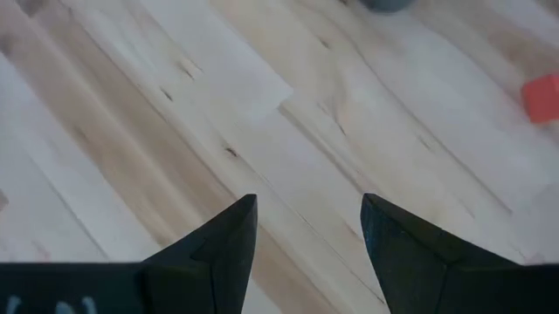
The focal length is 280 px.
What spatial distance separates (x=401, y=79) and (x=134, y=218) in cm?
25.4

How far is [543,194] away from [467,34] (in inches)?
5.21

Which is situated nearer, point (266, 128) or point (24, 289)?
point (24, 289)

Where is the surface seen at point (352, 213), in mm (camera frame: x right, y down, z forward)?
(54, 43, 223)

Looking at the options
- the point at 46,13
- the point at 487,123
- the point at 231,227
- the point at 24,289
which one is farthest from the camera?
the point at 46,13

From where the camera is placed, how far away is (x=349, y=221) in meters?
0.223

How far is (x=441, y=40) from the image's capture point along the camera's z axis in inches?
8.64

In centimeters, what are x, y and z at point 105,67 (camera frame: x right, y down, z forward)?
(-16.6, -8.5, 25.9)

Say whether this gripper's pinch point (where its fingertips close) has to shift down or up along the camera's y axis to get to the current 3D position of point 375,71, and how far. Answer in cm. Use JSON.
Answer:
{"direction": "up", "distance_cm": 8.8}

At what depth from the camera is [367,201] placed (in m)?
0.102

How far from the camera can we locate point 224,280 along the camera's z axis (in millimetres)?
71

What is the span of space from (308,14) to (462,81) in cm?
13.3

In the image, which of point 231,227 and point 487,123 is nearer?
point 231,227

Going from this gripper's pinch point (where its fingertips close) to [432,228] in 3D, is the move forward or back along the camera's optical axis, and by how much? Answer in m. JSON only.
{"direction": "back", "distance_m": 0.034}

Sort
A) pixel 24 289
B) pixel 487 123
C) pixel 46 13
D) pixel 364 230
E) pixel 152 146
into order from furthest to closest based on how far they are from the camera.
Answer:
pixel 46 13
pixel 152 146
pixel 487 123
pixel 364 230
pixel 24 289

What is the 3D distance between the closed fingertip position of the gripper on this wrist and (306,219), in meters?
0.122

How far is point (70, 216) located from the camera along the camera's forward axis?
257mm

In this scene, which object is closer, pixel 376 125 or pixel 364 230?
pixel 364 230

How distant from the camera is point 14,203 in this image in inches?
10.45

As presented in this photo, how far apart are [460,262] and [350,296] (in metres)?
0.184

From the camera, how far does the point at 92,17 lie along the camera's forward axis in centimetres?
26.3

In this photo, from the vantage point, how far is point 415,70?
0.725 ft

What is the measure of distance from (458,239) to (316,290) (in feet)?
0.580

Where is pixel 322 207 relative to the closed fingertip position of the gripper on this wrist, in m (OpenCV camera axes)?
(0.020, 0.020, 0.117)

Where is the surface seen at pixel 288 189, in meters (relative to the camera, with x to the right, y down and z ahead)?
(0.004, 0.025, 0.230)

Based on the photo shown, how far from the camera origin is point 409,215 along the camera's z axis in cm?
8.5

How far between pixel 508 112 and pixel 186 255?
248 mm
